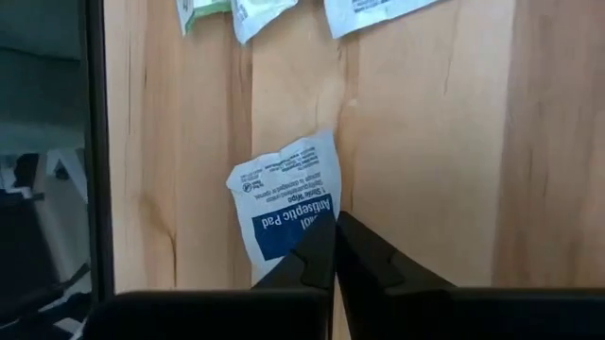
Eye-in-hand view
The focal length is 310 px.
**Question:** Could you estimate how far the spot at (x=129, y=250) is from the camera?
**Answer:** The scene depth at the spot at (x=129, y=250) is 16.2 cm.

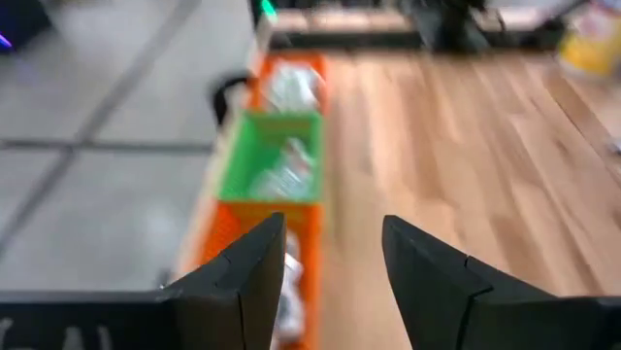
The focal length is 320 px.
**Question:** Could you estimate how far the spot at (x=444, y=175) is from the camera?
**Answer:** The scene depth at the spot at (x=444, y=175) is 42.6 cm.

